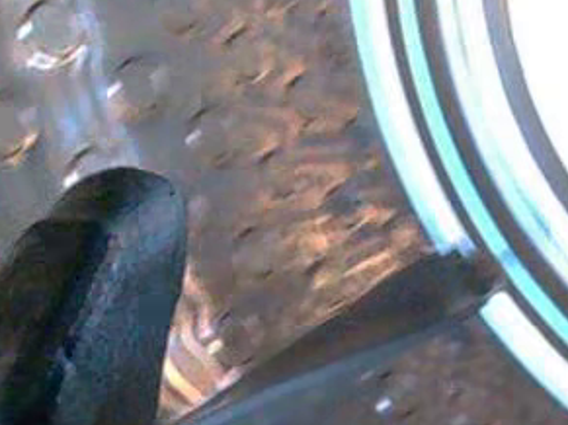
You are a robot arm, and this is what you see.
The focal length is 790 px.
1. Is distance camera to point (225,190) smaller than 20cm?
no
2. Distance, point (500,232) to point (473,244) in centimetres?
As the crow flies, point (500,232) to point (473,244) is 1.8cm.
3. Which of the two, point (184,170) or point (500,232), is further from the camera?
For point (184,170) versus point (500,232), the deeper object is point (500,232).
4. Depth of point (252,36) from the viewer in centimetres?
The camera sees point (252,36) at a depth of 41.5cm.
5. How much distance separates the camera from point (424,291) in centimetres?
The estimated depth of point (424,291) from the camera is 43.9cm.
6. Is it more than 20cm from the camera to point (473,244)?
yes
